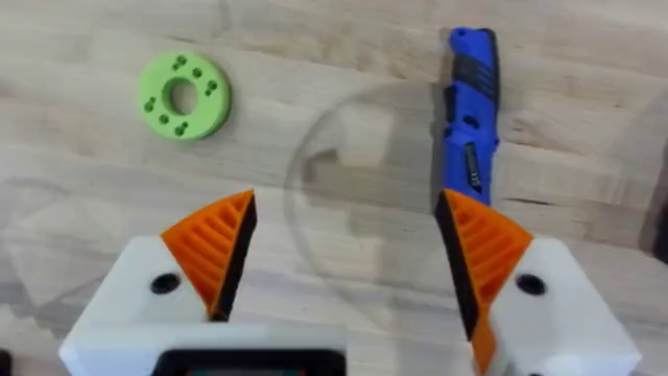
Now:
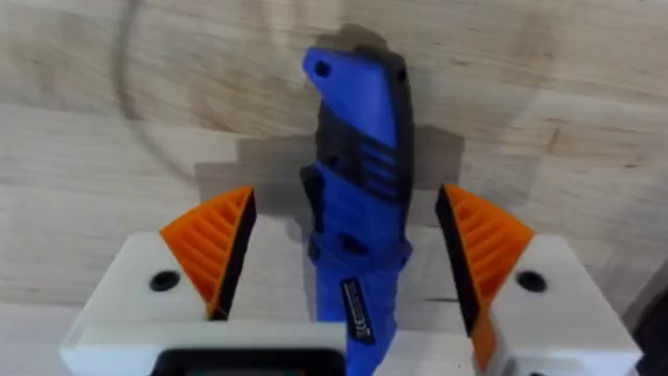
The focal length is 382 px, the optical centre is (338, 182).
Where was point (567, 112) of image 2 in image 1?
[574, 72]
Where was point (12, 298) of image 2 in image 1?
[264, 179]
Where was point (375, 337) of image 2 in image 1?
[484, 187]
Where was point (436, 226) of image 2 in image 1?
[511, 140]
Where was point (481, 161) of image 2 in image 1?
[533, 99]
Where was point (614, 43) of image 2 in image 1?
[591, 38]
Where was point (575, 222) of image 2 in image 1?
[594, 142]
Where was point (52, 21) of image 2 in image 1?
[338, 25]
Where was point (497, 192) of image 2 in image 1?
[544, 119]
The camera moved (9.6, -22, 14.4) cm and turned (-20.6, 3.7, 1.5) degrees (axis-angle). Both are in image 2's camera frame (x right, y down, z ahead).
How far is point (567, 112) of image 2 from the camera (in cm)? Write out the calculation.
Match in image 1: (574, 72)
Lens distortion: small
With the camera's turn undone = (574, 72) rotated by (20.6, -3.7, -1.5) degrees = (577, -101)
Disparity in y = -101 - 112 = -213 px
Pixels from centre = -101 - 182 = -283 px
Depth = (focal length · move down - pixels from centre · move ahead) / disparity = (382 · (-22) - (-283) · 14.4) / (-213) = (-8404 - (-4075.2)) / (-213) = -4328.8 / (-213) = 20.3 cm
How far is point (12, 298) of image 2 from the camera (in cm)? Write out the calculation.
Match in image 1: (264, 179)
Lens distortion: small
With the camera's turn undone = (264, 179) rotated by (20.6, -3.7, -1.5) degrees = (230, 36)
Disparity in y = 36 - 298 = -262 px
Pixels from centre = 36 - 182 = -146 px
Depth = (focal length · move down - pixels from centre · move ahead) / disparity = (382 · (-22) - (-146) · 14.4) / (-262) = (-8404 - (-2102.4)) / (-262) = -6301.6 / (-262) = 24.1 cm
